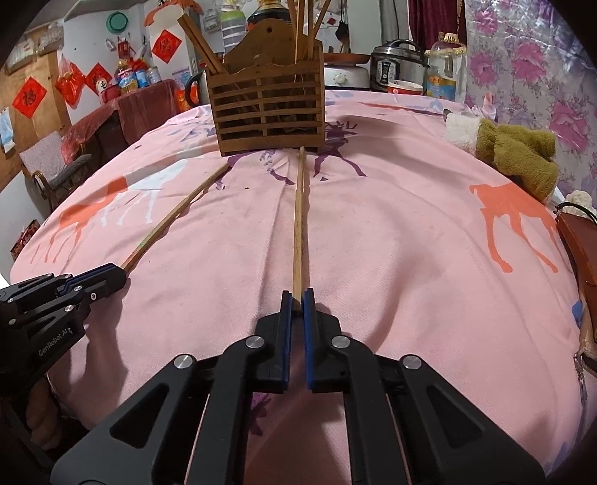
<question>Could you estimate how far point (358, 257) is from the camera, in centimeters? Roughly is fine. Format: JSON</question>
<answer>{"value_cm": 14}</answer>
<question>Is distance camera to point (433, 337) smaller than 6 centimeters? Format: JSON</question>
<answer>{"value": false}</answer>
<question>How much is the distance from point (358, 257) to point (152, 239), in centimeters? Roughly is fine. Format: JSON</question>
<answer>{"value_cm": 18}</answer>
